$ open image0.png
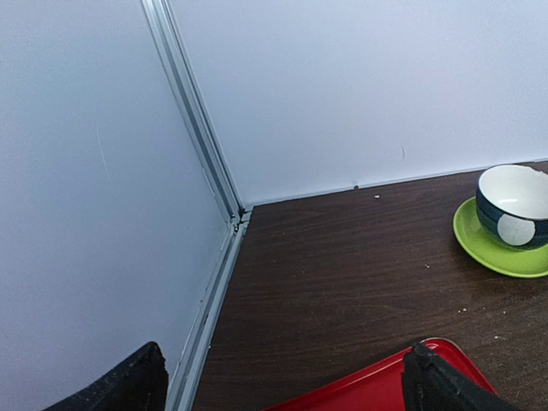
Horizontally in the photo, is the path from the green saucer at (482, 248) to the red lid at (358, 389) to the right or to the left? Left.
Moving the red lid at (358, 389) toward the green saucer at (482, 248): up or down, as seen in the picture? Up.
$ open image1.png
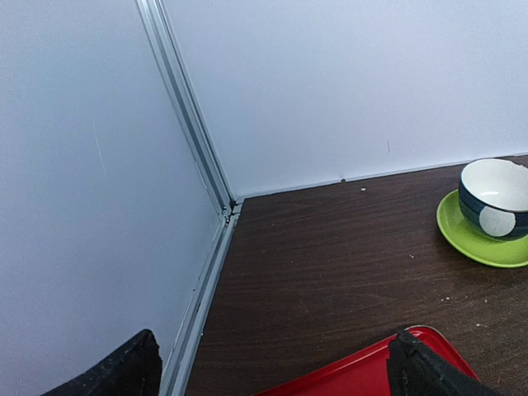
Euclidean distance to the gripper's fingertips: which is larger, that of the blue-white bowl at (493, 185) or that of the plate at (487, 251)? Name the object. The blue-white bowl.
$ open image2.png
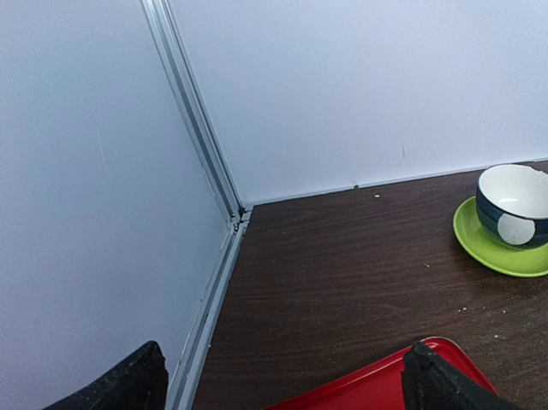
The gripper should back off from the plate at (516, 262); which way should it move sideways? Left.
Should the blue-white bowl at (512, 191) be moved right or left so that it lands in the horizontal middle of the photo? Left.
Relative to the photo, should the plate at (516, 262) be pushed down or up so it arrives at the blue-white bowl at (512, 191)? Up.
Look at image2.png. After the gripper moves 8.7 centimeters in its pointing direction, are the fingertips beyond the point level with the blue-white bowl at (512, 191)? No.
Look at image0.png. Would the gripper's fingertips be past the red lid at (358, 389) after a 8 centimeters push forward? Yes.
